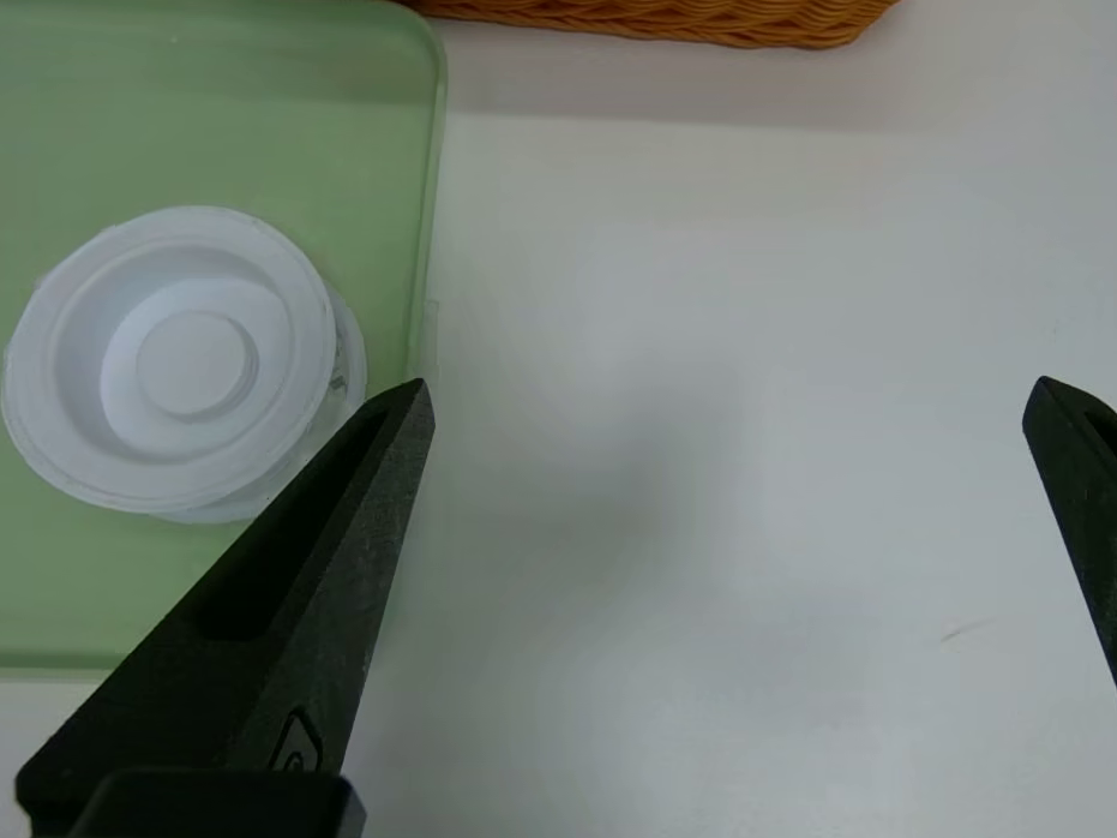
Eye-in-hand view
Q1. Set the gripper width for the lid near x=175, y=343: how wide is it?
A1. About 10.5 cm

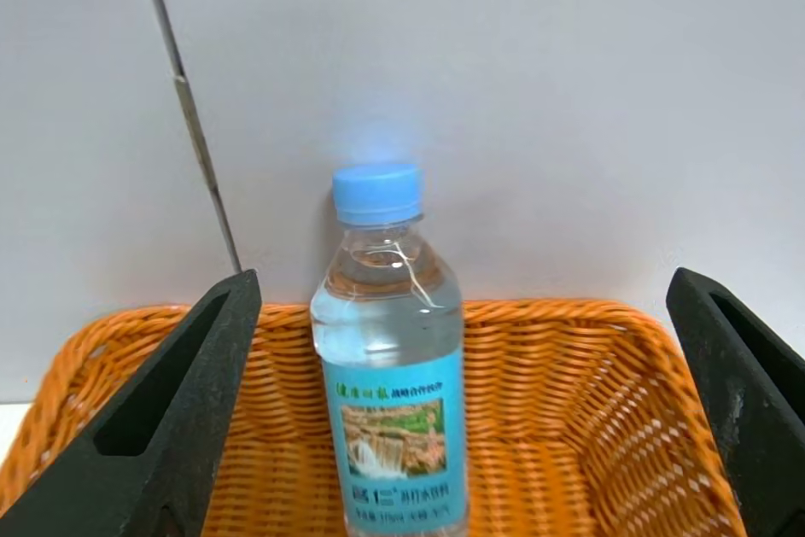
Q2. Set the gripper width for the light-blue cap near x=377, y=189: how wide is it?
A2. About 2.5 cm

